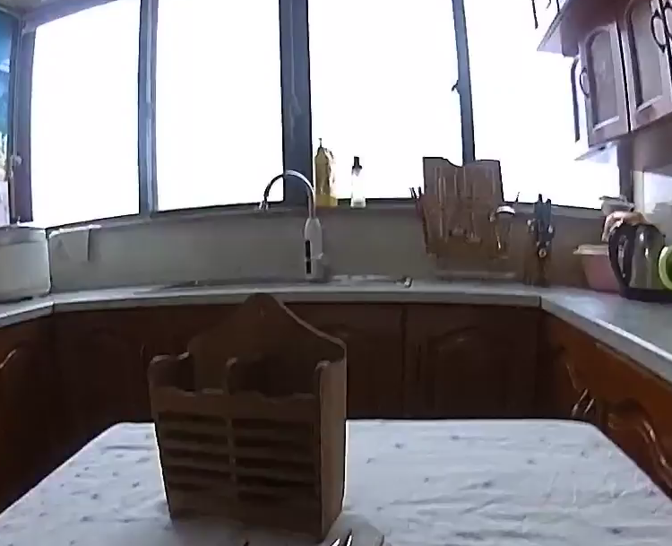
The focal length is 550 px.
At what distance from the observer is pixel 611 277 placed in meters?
1.505

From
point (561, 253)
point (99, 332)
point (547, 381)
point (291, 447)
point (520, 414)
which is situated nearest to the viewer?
point (291, 447)

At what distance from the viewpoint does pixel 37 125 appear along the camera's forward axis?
224.1cm

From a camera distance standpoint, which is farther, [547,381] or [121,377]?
[121,377]

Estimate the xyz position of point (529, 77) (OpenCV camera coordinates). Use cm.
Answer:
(73.9, -79.5, 197.1)

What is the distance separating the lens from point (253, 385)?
0.410 meters

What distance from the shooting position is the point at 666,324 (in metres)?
0.881

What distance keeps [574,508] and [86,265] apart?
204.3 cm

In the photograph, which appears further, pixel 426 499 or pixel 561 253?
pixel 561 253

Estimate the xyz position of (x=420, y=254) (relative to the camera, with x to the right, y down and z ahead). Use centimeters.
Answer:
(28.6, -7.0, 187.4)

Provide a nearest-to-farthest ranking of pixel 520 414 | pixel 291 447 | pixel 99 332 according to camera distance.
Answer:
pixel 291 447, pixel 520 414, pixel 99 332

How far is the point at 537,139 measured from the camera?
6.493 ft

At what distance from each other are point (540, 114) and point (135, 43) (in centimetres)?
165.9

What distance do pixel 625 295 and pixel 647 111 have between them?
51.6 centimetres

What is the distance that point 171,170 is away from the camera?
2.188 metres

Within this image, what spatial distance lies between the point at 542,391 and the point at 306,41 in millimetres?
1574

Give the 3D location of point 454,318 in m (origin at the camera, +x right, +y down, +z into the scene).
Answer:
(0.294, 0.106, 1.350)

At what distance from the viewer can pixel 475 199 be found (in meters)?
1.711

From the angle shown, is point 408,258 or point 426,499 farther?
point 408,258

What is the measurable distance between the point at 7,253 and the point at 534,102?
77.87 inches

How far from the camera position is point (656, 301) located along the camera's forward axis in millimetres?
1341

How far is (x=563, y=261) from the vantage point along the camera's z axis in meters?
1.711

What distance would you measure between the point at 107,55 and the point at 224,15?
0.542 meters
